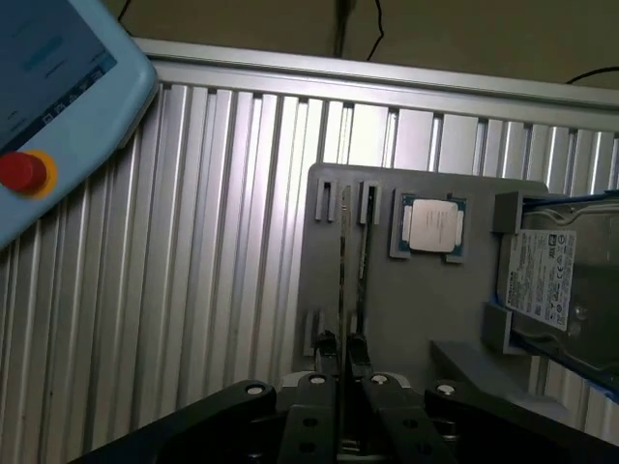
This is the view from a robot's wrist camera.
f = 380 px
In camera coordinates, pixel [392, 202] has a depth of 32 centimeters.
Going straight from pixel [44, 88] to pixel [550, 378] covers 48 centimeters.
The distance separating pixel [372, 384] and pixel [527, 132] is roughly 32 centimeters.
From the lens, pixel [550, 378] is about 33 centimeters away.
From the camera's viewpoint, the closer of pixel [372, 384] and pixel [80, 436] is pixel [372, 384].
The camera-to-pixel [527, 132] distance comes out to 33 centimeters.
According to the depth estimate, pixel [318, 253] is 32 centimeters from the camera.
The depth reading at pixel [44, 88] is 29 centimeters.
